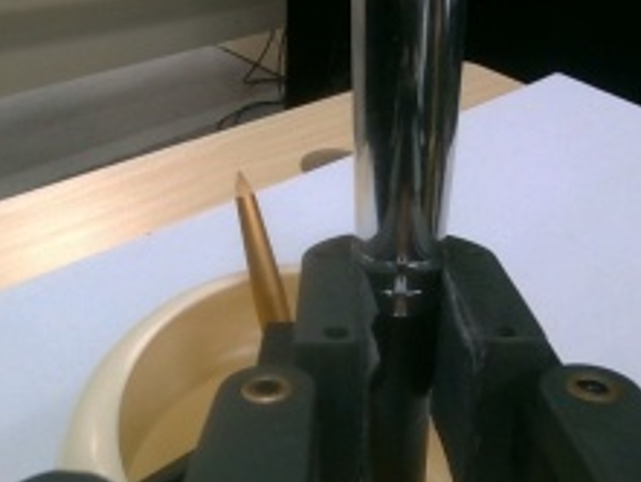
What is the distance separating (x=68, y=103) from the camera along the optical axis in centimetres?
156.0

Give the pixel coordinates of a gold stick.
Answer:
(259, 254)

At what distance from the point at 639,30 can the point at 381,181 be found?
102.6cm

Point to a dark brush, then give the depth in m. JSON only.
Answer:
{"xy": [407, 132], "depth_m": 0.085}

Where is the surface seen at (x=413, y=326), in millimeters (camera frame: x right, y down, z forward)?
(14, 13, 92)

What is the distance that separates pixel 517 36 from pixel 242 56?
39.67 inches

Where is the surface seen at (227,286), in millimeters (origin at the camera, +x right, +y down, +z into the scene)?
(-21, 10, 146)

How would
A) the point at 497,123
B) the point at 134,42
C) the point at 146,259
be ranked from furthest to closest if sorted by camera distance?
the point at 134,42, the point at 497,123, the point at 146,259

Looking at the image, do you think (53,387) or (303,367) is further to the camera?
(53,387)

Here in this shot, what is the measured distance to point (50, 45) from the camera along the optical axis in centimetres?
136.0

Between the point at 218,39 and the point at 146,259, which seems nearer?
the point at 146,259

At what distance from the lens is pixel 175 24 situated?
1562 mm

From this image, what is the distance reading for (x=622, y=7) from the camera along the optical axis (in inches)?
37.68

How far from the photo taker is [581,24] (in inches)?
40.46

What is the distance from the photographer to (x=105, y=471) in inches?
3.57

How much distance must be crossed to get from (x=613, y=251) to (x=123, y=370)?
0.966ft

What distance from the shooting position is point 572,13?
1036mm

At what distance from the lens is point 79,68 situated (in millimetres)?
1437
